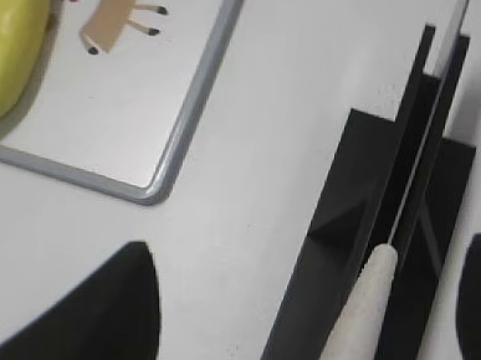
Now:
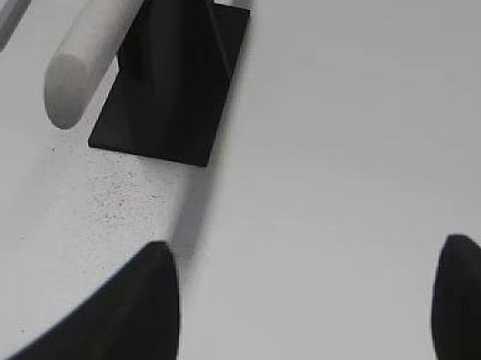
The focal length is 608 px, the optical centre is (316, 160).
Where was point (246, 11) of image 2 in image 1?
[471, 151]
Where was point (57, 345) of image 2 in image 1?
on the gripper
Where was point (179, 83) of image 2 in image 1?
hidden
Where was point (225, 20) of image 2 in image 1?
[437, 168]
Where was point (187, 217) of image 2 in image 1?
out of view
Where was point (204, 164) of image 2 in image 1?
out of view
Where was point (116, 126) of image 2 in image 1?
[291, 344]
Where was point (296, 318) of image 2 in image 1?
out of view
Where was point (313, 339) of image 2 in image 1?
out of view
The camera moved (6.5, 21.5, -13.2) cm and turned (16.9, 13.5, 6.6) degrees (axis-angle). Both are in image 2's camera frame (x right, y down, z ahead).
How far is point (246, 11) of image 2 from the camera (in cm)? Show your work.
Match in image 1: (471, 151)
Lens distortion: small
With the camera's turn undone = (471, 151) rotated by (-16.9, -13.5, -6.6) degrees = (335, 323)
Shift in y = 323 − 11 = 312 px
Pixels from centre = 323 − 160 = 163 px
Depth = (focal length × move down − pixels from centre × move ahead) / shift = (608 × 21.5 − 163 × (-13.2)) / 312 = (13072 − (-2151.6)) / 312 = 15223.6 / 312 = 48.8 cm
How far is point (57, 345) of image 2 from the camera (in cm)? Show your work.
Match in image 1: it moves with the camera, so can't triangulate
Estimated depth ≈ 8.1 cm
